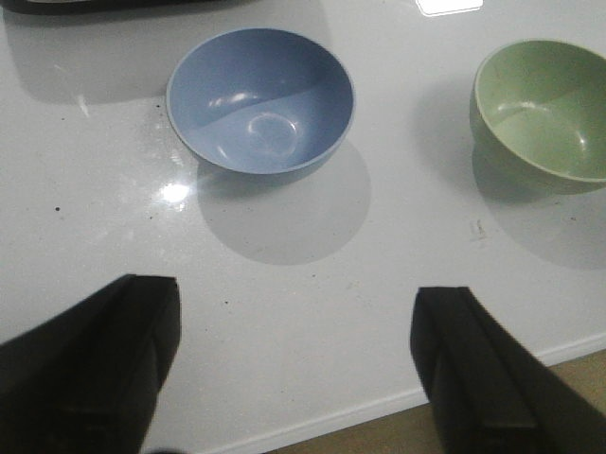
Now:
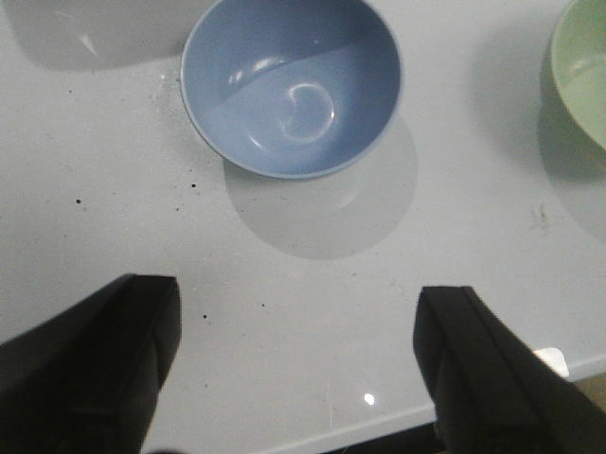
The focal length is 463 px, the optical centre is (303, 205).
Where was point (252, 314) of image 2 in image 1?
[215, 312]
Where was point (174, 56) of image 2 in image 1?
[159, 96]
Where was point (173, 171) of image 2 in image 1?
[150, 185]
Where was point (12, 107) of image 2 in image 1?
[7, 129]
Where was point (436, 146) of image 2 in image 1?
[387, 172]
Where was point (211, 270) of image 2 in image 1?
[179, 272]
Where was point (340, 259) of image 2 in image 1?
[301, 264]
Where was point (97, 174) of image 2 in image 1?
[78, 186]
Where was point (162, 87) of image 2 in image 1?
[146, 118]
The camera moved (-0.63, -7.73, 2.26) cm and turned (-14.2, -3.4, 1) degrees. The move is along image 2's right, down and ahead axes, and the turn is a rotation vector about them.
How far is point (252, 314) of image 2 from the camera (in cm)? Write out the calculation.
Match in image 1: (215, 312)
Lens distortion: small
With the camera's turn undone = (215, 312) rotated by (14.2, 3.4, -1) degrees = (246, 196)
Disparity in y = 196 − 314 = -118 px
Pixels from centre = 196 − 205 = -9 px
Depth = (focal length × move down − pixels from centre × move ahead) ÷ disparity = (463 × (-7.73) − (-9) × 2.26) ÷ (-118) = (-3578.99 − (-20.34)) ÷ (-118) = -3558.65 ÷ (-118) = 30.2 cm
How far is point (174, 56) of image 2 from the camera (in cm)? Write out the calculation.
Match in image 1: (159, 96)
Lens distortion: small
With the camera's turn undone = (159, 96) rotated by (14.2, 3.4, -1) degrees = (174, -30)
Disparity in y = -30 − 56 = -86 px
Pixels from centre = -30 − 205 = -235 px
Depth = (focal length × move down − pixels from centre × move ahead) ÷ disparity = (463 × (-7.73) − (-235) × 2.26) ÷ (-86) = (-3578.99 − (-531.1)) ÷ (-86) = -3047.89 ÷ (-86) = 35.4 cm
